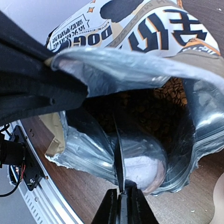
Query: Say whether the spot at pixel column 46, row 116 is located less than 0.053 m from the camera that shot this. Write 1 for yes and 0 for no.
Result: 0
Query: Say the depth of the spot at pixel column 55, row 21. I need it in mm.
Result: 439 mm
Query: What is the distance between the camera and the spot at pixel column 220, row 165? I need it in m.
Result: 0.178 m
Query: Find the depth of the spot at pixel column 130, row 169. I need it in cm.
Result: 9.1 cm
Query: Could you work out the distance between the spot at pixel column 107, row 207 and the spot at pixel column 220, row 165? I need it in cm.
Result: 19.1 cm
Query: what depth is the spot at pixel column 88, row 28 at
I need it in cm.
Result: 22.0 cm
